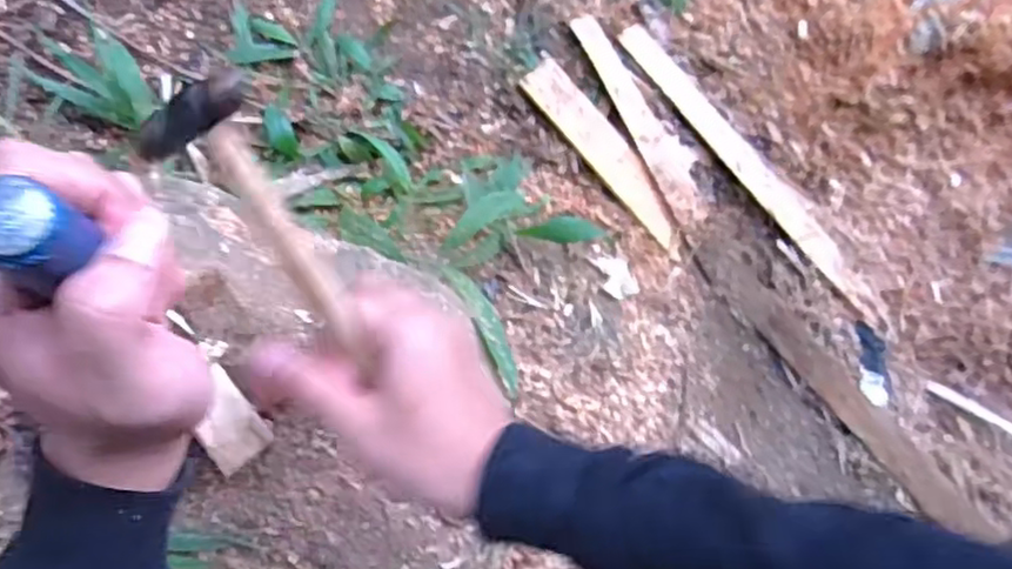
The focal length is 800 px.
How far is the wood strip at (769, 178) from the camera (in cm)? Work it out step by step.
Edge pixels: (626, 28), (886, 319)
True size ~ 39.7 cm
Size in the image = sqrt((886 - 626)**2 + (319 - 28)**2) = 390 px
Depth = focal length * true size / size in the image = 800 * 39.7 / 390 = 81.4 cm
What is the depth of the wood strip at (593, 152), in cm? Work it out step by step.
Edge pixels: (526, 74), (678, 247)
True size ~ 22.9 cm
Size in the image = sqrt((678 - 526)**2 + (247 - 74)**2) = 230 px
Depth = focal length * true size / size in the image = 800 * 22.9 / 230 = 79.7 cm
